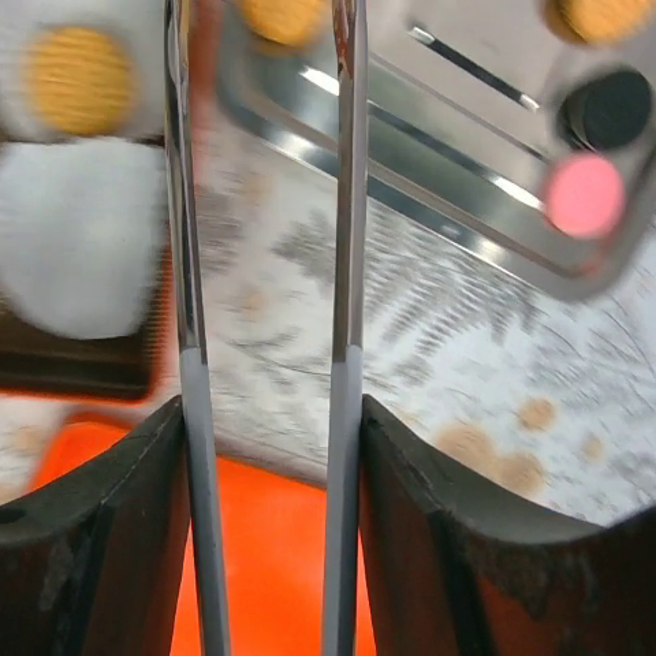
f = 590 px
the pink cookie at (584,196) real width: 4.8 centimeters
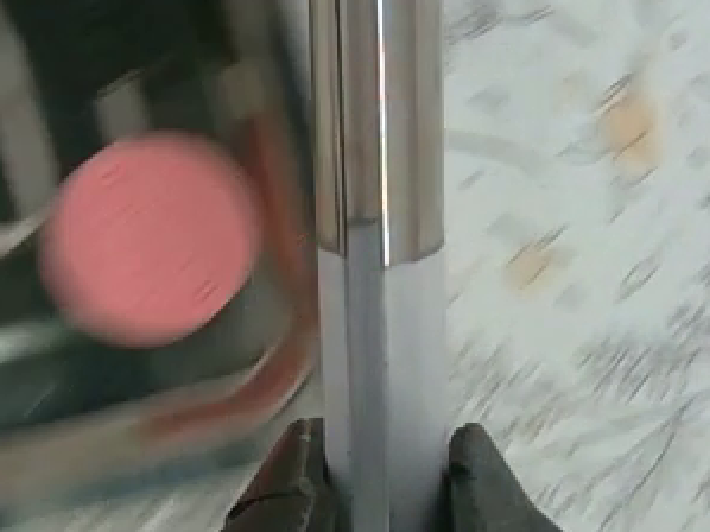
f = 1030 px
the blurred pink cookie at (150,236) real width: 5.1 centimeters
